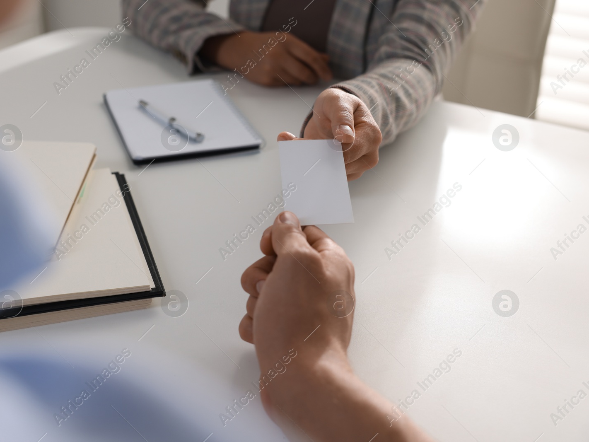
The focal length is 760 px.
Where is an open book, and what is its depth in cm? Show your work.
Pixel: (82, 254)
Endpoints: (45, 323), (123, 176)
Apparent size = sqrt((123 - 45)**2 + (323 - 176)**2) = 166 px
Physical size ~ 15.4 cm
Depth = focal length * physical size / apparent size = 760 * 15.4 / 166 = 70.5 cm
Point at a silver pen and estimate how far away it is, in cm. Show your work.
Pixel: (171, 122)
Endpoints: (138, 102), (202, 140)
Apparent size = sqrt((202 - 138)**2 + (140 - 102)**2) = 74 px
Physical size ~ 9.7 cm
Depth = focal length * physical size / apparent size = 760 * 9.7 / 74 = 99.6 cm
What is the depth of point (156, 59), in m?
1.230
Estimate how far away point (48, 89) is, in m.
1.062
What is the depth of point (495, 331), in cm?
68.3
